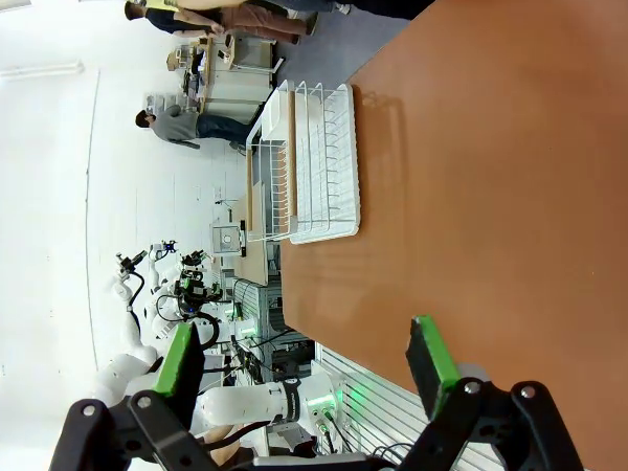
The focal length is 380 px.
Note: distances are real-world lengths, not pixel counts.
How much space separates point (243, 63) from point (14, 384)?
18.236ft

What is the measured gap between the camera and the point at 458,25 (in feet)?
1.423

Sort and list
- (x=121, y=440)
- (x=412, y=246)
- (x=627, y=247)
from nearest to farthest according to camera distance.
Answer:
(x=121, y=440) → (x=627, y=247) → (x=412, y=246)

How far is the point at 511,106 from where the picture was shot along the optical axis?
0.372 meters

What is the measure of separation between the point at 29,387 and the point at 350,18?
6007mm

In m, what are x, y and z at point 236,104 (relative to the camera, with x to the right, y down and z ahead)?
(-1.064, -1.799, 4.892)

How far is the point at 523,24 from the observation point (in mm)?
333

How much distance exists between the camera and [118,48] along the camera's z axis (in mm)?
4549

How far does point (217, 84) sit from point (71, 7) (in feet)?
8.496

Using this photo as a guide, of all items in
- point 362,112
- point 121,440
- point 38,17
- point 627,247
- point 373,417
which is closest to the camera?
point 121,440

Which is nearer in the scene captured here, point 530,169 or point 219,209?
point 530,169

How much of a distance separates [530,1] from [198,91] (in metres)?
5.159

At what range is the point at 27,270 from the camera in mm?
4116

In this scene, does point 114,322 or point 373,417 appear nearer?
point 373,417

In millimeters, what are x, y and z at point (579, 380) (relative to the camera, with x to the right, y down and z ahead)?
(258, 140, 284)

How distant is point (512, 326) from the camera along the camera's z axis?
37.8 cm

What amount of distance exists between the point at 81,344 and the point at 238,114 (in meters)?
3.910

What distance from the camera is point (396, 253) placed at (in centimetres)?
61.0

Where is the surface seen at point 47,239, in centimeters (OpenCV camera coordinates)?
(-363.9, 4.5, 427.2)

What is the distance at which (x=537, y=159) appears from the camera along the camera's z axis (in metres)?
0.344

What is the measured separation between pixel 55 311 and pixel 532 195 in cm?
553.5

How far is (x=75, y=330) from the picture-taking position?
14.327 ft
